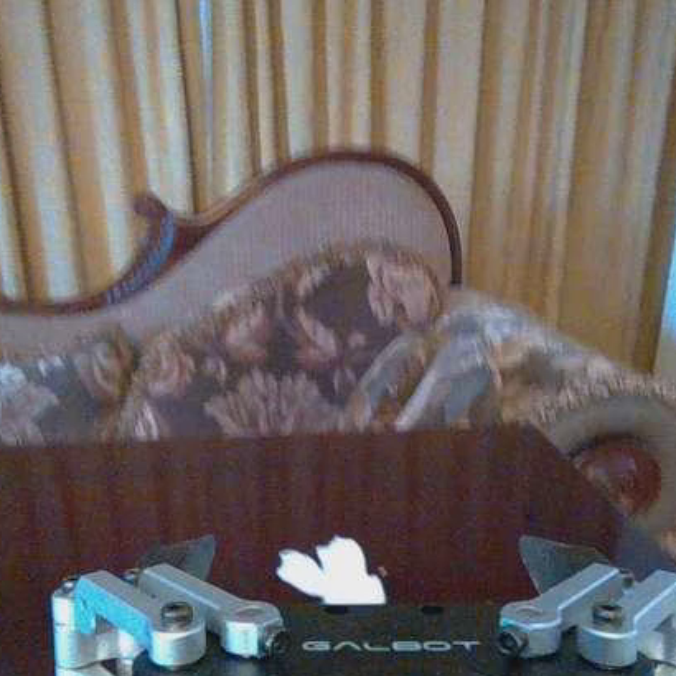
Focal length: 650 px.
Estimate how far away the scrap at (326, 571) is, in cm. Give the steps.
True span ≈ 5.3 cm
Edges: (277, 571), (368, 571)
Span in pixels = 368 - 277 = 91 px
Distance = focal length * true span / span in pixels = 650 * 5.3 / 91 = 37.9 cm
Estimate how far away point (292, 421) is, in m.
1.45
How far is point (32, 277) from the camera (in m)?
2.15
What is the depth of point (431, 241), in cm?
167.7
